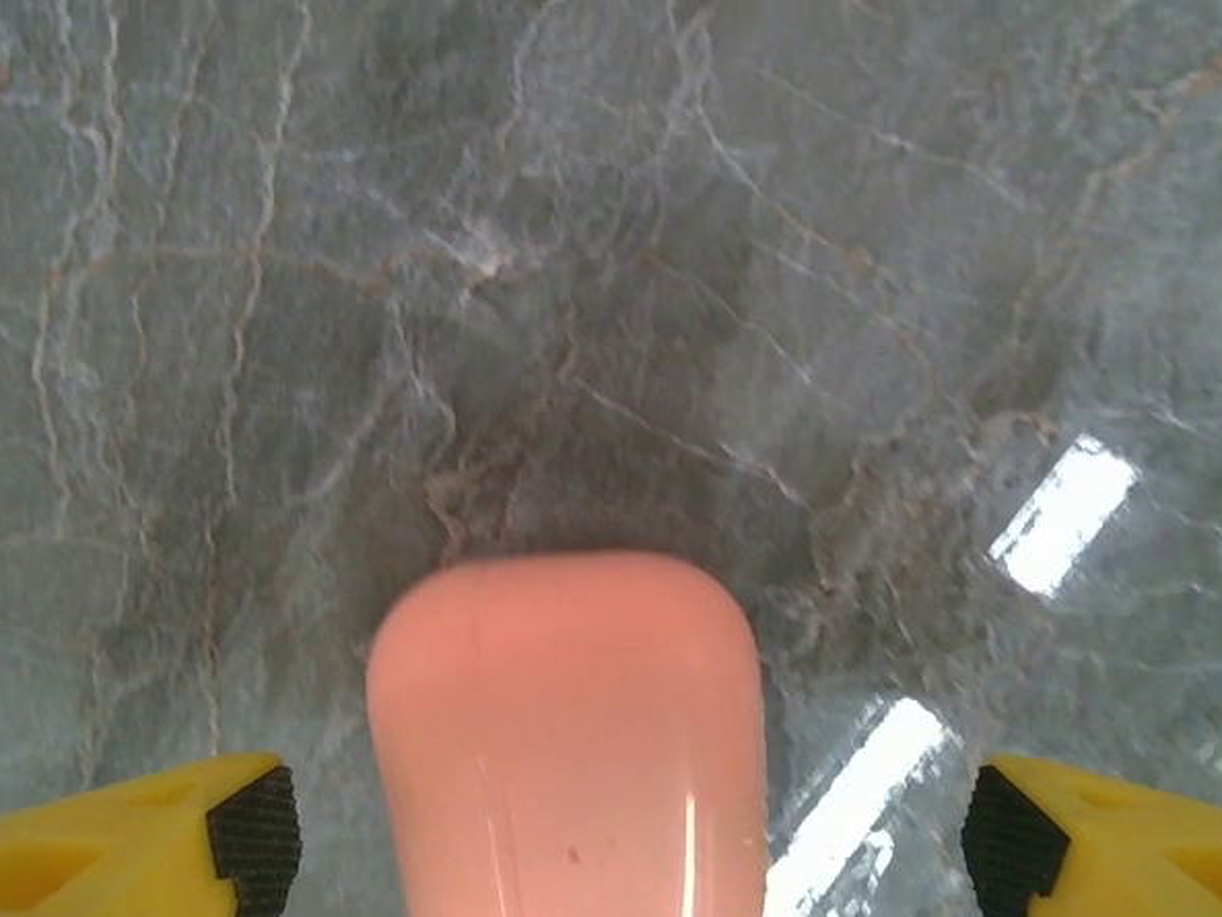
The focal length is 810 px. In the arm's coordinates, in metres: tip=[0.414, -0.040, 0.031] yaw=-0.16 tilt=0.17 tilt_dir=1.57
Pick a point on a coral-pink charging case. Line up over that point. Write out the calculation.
Coral-pink charging case: pixel (563, 763)
Where the gripper would land: (631, 790)
Gap right in the image ≈ -0.007 m
Gap up in the image ≈ 0.006 m
Image right, in the arm's axes = (cos(yaw), sin(yaw)) = (cos(-0.16), sin(-0.16)) = (0.987, -0.159)
Image up, in the arm's axes = (-sin(yaw), cos(yaw)) = (0.159, 0.987)
Move = gap right · image right + gap up · image up = -0.007 · (0.987, -0.159) + 0.006 · (0.159, 0.987) = (-0.006, 0.007) m
Goal = tip + move = (0.414, -0.040) + (-0.006, 0.007) = (0.408, -0.033) m
Distance to move = √((-0.006)² + 0.007²) = 0.009 m
Already lined up (within 0.02 m)? 0.009 < 0.02, so yes
